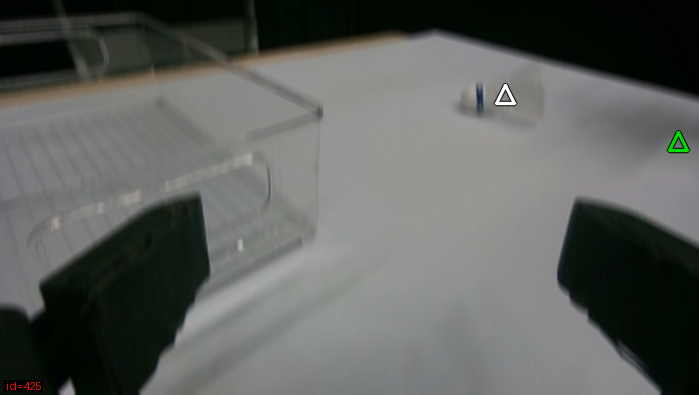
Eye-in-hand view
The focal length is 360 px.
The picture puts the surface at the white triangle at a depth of three hundred eighty-one millimetres.
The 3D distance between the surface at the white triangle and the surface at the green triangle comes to one hundred eighty-two millimetres.
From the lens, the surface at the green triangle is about three hundred sixty-eight millimetres away.
